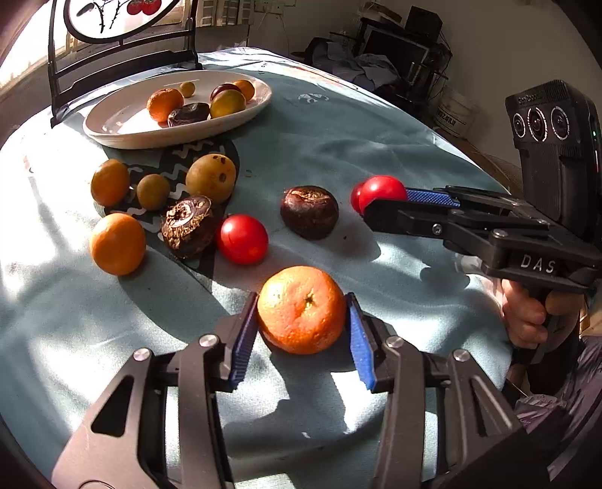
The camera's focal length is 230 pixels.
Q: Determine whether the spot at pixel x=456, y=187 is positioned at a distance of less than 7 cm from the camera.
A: No.
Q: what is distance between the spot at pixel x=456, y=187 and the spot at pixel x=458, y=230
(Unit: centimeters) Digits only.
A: 7.0
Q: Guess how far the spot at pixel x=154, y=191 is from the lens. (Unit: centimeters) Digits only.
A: 14.1
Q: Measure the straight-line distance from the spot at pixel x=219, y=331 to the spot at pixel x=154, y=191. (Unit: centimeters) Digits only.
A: 11.6
